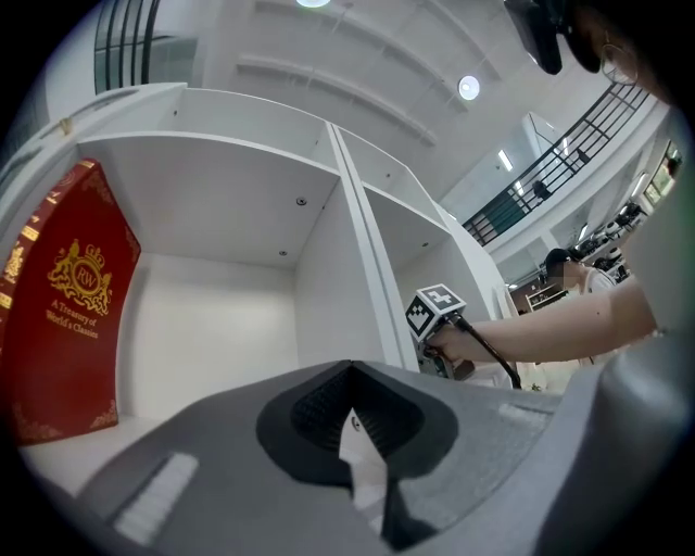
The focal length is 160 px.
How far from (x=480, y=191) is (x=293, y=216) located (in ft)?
14.93

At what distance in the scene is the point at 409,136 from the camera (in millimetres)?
2518

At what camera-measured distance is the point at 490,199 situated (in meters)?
2.78

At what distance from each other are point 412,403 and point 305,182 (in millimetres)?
237

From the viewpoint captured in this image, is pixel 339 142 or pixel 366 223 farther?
pixel 339 142

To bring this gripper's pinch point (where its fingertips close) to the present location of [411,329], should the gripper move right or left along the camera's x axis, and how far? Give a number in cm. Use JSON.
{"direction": "right", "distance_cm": 10.0}

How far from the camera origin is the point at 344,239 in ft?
0.55

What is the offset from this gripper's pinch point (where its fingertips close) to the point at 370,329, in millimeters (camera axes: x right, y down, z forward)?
(8, -15, 9)

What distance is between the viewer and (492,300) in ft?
3.20

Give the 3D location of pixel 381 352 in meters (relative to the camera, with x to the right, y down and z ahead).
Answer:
(0.023, 0.052, 0.107)

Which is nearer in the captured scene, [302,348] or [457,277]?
[302,348]

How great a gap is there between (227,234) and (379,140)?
3606mm

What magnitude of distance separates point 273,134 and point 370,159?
28.6cm

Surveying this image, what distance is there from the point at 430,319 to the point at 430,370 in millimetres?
104

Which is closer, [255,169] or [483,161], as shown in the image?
[255,169]

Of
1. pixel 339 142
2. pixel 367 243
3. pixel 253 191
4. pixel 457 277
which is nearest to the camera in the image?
pixel 367 243

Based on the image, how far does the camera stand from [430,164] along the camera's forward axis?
295.1cm

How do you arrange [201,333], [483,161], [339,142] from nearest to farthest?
1. [201,333]
2. [339,142]
3. [483,161]

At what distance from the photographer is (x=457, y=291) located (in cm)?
31.8

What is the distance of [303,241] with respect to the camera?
0.29m

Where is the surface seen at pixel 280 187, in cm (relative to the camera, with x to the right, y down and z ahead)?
(-8.9, -11.9, 18.9)

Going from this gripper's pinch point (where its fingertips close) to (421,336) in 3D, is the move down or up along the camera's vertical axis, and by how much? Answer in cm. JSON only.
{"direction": "down", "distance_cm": 4.1}

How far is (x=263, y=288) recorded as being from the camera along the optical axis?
312 mm

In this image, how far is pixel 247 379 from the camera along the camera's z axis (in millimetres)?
225

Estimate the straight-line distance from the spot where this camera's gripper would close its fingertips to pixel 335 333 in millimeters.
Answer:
61

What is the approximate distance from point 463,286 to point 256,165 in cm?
41.1

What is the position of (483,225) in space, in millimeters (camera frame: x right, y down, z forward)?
(3065, -1214, 3025)
